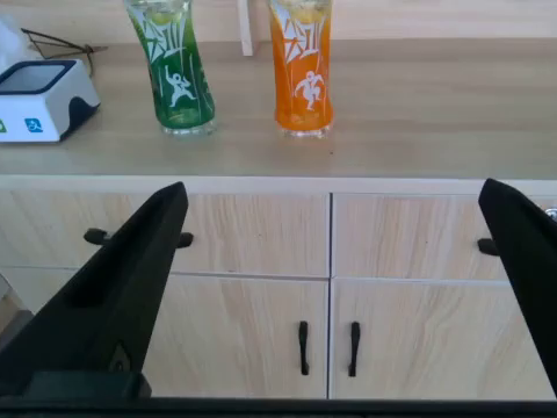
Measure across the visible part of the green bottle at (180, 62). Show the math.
Physical size ≈ 5.6 cm
Opposite edges: (148, 70), (200, 58)
Size in the image = √((200 − 148)² + (70 − 58)²) = 53 px
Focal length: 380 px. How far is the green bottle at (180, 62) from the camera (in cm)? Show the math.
Distance from the camera = focal length × physical size / size in the image = 380 × 5.6 / 53 = 40.2 cm
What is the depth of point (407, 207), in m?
0.378
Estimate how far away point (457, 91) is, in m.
0.533
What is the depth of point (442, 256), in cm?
39.6
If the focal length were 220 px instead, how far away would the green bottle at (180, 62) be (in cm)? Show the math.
Distance from the camera = focal length × physical size / size in the image = 220 × 5.6 / 53 = 23.2 cm
